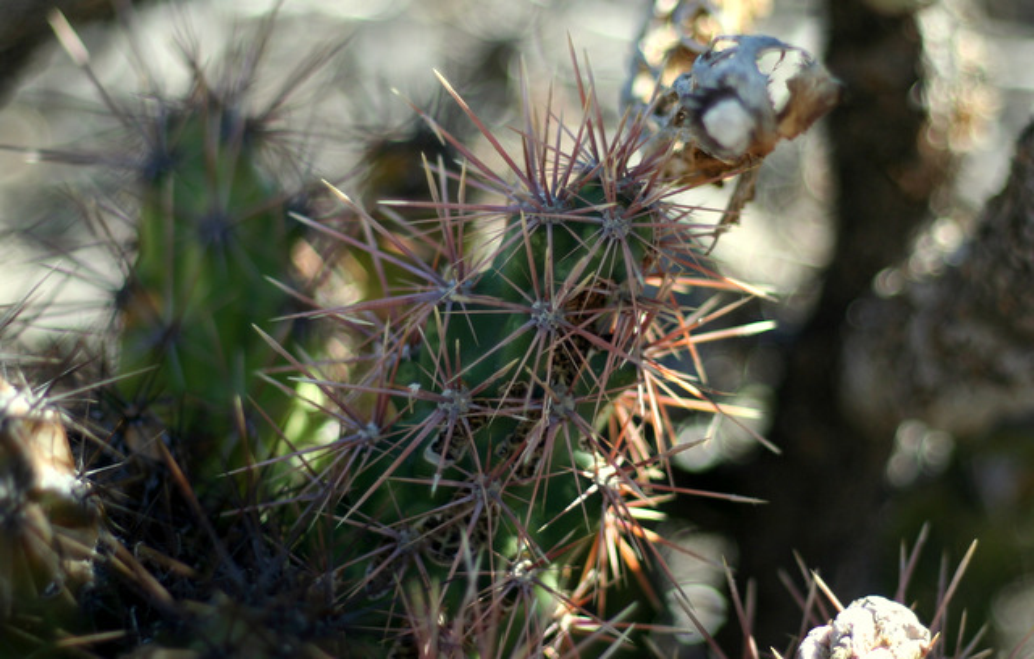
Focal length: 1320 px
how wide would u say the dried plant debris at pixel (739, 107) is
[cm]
2.1
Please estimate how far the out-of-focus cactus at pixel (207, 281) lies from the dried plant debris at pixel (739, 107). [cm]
13.8
